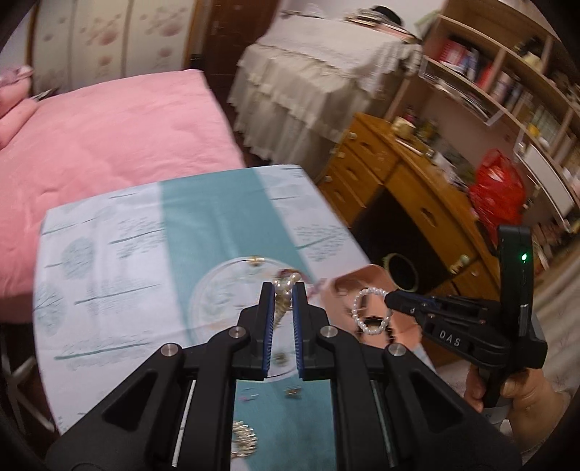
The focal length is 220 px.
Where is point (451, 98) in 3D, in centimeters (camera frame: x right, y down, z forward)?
(76.1, -58.9, 67.0)

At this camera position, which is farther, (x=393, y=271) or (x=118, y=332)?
(x=393, y=271)

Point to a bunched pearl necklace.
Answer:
[286,283]

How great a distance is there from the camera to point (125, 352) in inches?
8.31

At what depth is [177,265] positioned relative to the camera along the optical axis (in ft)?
1.06

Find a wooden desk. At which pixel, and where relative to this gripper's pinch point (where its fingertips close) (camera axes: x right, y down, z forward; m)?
(417, 196), offset (0.524, -0.158, 0.631)

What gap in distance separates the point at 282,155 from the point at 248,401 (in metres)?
1.32

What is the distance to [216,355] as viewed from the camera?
6.3cm

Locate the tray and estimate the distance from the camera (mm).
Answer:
(348, 283), 369 mm

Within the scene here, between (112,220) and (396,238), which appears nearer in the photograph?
(112,220)

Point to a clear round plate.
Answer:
[218,290]

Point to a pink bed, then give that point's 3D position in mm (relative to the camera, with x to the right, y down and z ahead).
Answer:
(109, 138), at (-718, -367, 649)

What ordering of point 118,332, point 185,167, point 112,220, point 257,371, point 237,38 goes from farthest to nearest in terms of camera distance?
point 237,38, point 185,167, point 112,220, point 118,332, point 257,371

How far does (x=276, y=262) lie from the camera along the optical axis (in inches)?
14.97

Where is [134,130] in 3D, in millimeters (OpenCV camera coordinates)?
(-629, -409, 716)

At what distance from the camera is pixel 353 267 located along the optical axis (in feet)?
1.39

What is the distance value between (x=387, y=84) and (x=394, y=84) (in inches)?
2.05

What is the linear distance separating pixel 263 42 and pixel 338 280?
2167mm

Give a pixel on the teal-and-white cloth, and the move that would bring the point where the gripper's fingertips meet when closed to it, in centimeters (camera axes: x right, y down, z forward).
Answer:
(203,217), offset (-15.0, -5.3, 26.5)

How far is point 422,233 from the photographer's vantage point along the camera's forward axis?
0.76m

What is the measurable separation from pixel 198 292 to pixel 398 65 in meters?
1.29

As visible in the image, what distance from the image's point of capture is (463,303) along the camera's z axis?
165mm

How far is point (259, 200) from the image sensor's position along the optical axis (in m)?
0.46
